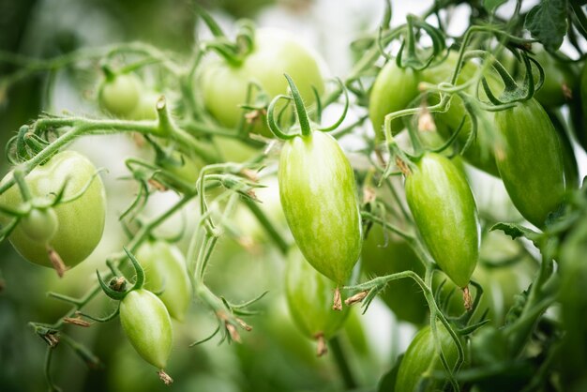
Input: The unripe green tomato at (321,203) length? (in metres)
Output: 0.063 m
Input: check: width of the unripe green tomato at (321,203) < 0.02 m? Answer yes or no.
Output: no
